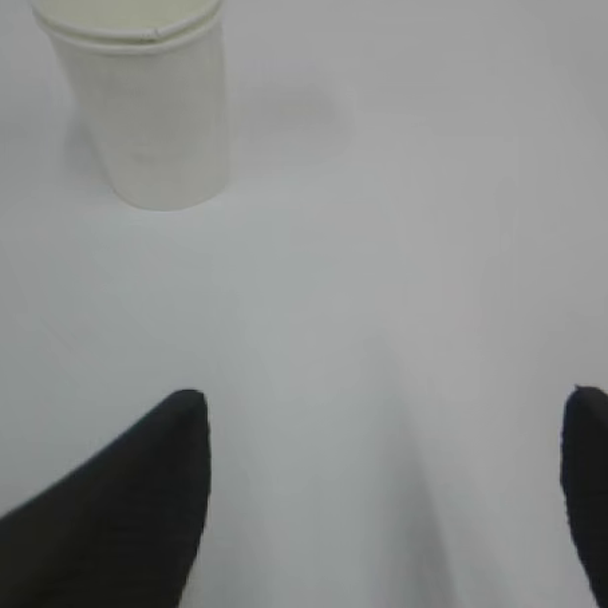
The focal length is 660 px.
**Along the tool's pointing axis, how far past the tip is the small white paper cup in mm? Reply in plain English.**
143 mm forward.

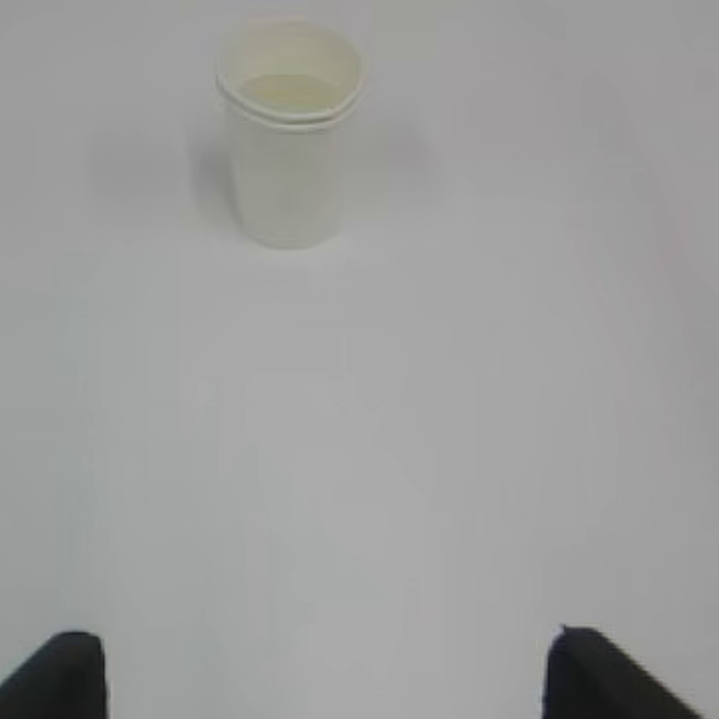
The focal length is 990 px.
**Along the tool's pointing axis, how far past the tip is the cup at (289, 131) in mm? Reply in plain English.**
358 mm forward.

